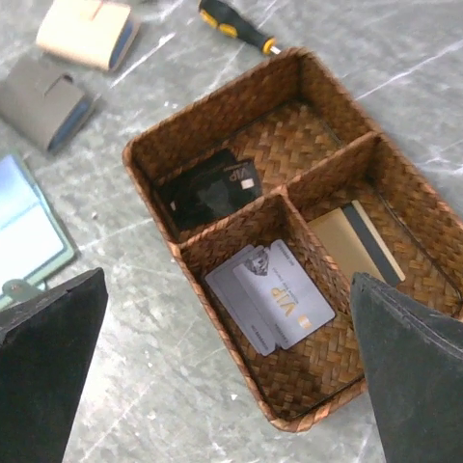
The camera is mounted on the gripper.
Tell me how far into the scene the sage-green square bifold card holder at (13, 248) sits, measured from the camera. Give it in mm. Approximately 418mm.
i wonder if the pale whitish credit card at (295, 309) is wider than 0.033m yes
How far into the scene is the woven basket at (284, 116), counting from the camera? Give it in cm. About 43cm.
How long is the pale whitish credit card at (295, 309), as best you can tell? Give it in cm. around 9cm
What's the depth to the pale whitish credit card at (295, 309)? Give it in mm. 366mm, roughly.
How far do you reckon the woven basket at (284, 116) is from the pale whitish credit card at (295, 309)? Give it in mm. Estimated: 199mm.
